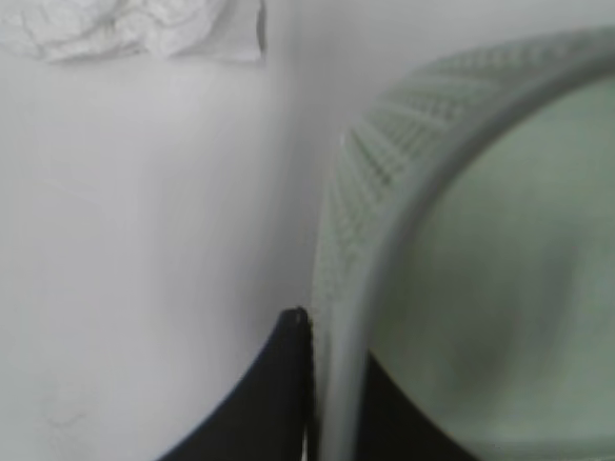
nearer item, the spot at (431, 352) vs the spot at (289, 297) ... The spot at (431, 352).
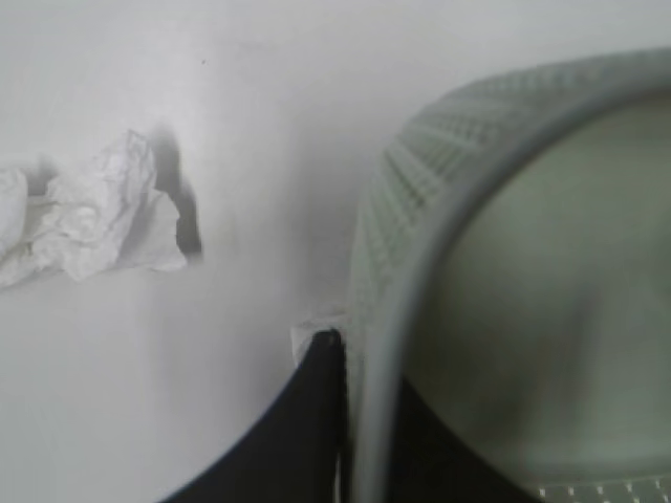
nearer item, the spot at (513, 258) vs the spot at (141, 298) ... The spot at (513, 258).
